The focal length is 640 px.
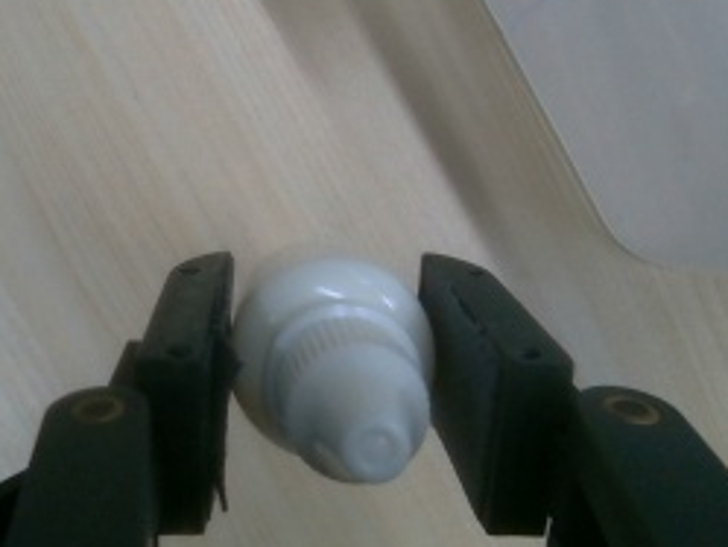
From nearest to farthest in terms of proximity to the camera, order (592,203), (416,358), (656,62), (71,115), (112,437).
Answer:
(112,437) → (416,358) → (656,62) → (71,115) → (592,203)

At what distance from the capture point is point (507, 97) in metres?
0.197

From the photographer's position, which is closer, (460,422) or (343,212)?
(460,422)

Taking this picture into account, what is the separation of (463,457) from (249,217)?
0.117 metres

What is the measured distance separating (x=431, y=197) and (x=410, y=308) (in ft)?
0.345

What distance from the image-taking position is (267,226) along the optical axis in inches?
7.34

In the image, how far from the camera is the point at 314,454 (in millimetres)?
77

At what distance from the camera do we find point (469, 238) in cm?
19.9

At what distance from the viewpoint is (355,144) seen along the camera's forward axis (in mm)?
189

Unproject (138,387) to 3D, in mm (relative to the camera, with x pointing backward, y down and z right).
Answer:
(-71, 13, -26)

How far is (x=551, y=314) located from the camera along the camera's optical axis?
20.5 cm

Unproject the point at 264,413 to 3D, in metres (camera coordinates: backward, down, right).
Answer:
(-0.086, 0.019, -0.014)

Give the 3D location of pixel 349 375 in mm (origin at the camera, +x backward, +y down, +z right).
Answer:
(-77, 12, -2)

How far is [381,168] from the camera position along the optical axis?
7.54 inches

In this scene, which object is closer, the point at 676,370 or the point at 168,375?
the point at 168,375

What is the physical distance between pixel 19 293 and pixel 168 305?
0.377ft

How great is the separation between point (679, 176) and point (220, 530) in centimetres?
15.9

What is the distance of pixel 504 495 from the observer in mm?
80

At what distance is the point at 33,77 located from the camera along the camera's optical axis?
170mm

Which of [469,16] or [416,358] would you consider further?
[469,16]

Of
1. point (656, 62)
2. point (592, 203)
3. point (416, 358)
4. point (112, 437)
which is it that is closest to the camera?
point (112, 437)

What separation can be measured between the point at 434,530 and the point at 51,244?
14.6 centimetres

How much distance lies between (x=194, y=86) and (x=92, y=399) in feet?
0.432
